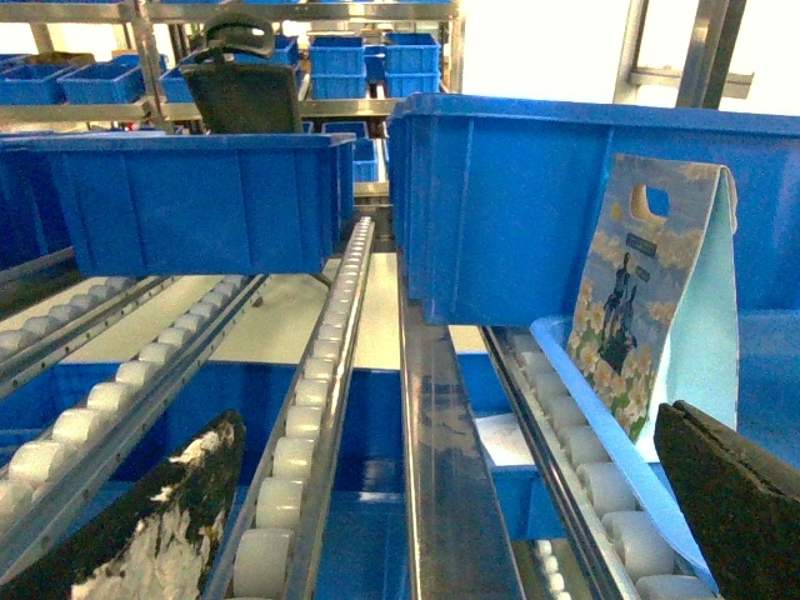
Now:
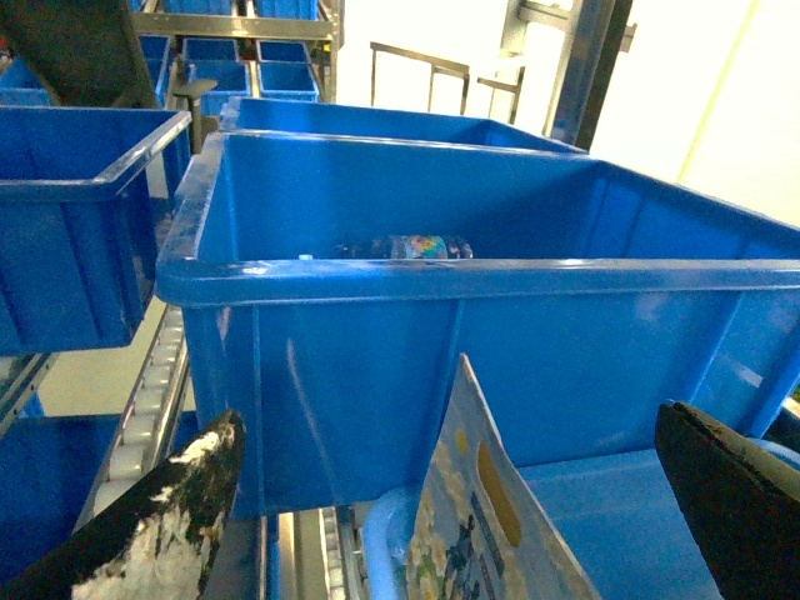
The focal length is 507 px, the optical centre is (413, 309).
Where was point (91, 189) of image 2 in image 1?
[316, 139]
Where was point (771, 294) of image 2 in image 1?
out of view
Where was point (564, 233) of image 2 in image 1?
hidden
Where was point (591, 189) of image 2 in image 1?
hidden
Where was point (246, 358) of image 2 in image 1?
[460, 165]
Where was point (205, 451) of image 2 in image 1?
on the gripper
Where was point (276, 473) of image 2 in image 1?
[466, 277]
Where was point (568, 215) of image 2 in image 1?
hidden
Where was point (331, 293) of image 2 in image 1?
[523, 111]
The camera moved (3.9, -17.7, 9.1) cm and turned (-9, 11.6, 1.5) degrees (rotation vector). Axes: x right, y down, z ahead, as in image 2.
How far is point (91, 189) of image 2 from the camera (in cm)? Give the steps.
Match in image 1: (316, 139)
Lens distortion: small
Without the rotation = (316, 139) rotated by (9, -11.6, -1.5) degrees = (186, 34)
Parallax in y = 34 - 189 = -155 px
Pixels from centre = 34 - 309 = -275 px
Depth = (focal length * move down - pixels from centre * move ahead) / parallax = (507 * (-17.7) - (-275) * 9.1) / (-155) = (-8973.9 - (-2502.5)) / (-155) = -6471.4 / (-155) = 41.8 cm
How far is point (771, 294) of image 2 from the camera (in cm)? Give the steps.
Match in image 1: out of view, so can't triangulate
Depth ~ 33.1 cm
